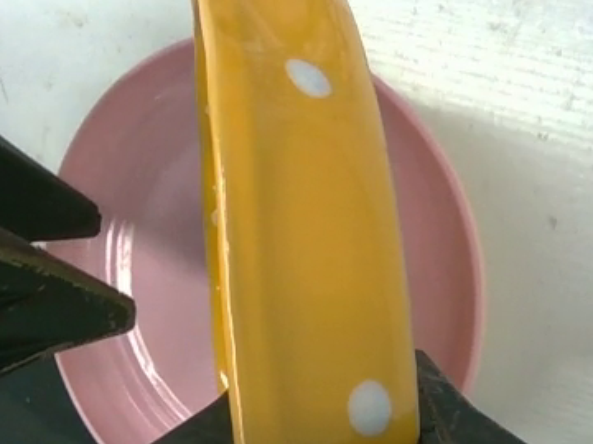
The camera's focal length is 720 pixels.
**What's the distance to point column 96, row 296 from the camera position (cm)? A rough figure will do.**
23 centimeters

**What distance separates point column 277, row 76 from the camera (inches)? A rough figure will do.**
4 inches

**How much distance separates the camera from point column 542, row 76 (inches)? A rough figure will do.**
10 inches

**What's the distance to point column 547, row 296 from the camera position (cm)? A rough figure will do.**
26 centimeters

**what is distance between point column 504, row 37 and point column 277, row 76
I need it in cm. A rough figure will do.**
19 centimeters

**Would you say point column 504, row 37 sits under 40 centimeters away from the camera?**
yep

